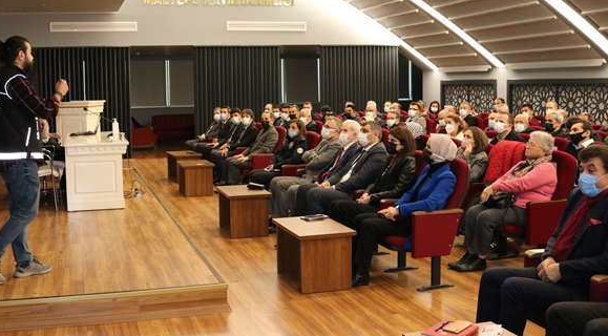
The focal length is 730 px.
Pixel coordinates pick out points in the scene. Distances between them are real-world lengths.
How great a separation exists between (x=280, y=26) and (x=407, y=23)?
2968 mm

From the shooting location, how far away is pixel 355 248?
18.2 feet

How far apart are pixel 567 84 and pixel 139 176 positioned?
841 cm

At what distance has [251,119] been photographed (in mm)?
11454

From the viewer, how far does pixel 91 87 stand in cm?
1587

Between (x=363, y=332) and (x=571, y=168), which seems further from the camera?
(x=571, y=168)

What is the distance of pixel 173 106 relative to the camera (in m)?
19.8

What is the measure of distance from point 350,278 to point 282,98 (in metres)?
14.9

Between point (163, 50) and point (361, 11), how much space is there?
493cm

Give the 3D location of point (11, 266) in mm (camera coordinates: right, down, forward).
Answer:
(-2192, 735, 5489)

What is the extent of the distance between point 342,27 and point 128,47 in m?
5.14

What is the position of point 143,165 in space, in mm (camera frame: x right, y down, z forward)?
(-3189, -52, 14556)

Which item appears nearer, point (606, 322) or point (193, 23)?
point (606, 322)

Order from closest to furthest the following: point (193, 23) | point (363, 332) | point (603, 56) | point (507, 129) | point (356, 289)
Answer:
point (363, 332) → point (356, 289) → point (507, 129) → point (603, 56) → point (193, 23)

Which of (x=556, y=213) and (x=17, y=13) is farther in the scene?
(x=17, y=13)

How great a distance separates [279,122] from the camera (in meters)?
12.5

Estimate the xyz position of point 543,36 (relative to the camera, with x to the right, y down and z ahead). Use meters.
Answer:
(4.53, -2.49, 13.86)

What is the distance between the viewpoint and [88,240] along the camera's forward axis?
21.1 feet

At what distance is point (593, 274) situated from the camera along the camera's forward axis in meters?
3.63

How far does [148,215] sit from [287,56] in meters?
12.7

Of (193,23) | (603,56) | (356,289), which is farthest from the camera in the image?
(193,23)

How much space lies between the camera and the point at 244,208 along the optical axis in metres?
7.37

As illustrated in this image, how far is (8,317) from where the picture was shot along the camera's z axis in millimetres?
4554
